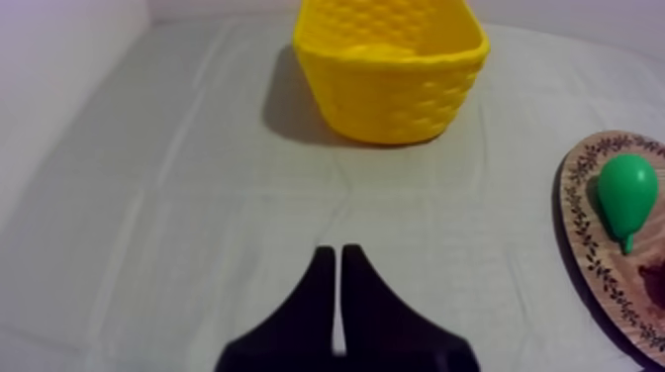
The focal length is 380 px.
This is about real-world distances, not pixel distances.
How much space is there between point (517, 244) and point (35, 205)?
0.525 m

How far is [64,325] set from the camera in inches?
10.32

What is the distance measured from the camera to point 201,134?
0.421m

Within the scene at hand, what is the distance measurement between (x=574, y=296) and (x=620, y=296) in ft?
0.164

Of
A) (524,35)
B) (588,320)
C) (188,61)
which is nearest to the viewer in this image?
(588,320)

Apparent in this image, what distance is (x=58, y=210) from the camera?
35.1 cm

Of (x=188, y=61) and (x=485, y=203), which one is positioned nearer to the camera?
(x=485, y=203)

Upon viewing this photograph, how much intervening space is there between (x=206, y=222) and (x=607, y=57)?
74.0 centimetres

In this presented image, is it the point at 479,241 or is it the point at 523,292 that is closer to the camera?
the point at 523,292

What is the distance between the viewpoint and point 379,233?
0.329 metres

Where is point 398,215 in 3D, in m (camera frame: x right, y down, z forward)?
(0.059, 0.024, 0.341)

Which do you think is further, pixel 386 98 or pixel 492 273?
pixel 386 98

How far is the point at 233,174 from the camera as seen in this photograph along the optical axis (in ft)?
1.235

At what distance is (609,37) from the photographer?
582 mm

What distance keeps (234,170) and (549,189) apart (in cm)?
32.9

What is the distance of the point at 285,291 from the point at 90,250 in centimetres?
20.3

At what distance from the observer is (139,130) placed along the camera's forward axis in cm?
43.4

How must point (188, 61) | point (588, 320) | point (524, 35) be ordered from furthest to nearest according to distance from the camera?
1. point (524, 35)
2. point (188, 61)
3. point (588, 320)

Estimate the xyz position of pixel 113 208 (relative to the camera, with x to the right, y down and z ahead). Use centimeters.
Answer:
(-22.8, 2.0, 35.2)

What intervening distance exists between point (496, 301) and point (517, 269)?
0.128ft

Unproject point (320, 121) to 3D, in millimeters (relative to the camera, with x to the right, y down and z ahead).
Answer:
(-14, -76, 427)

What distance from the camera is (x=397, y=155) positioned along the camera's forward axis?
0.391m

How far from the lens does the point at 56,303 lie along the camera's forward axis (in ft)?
0.908
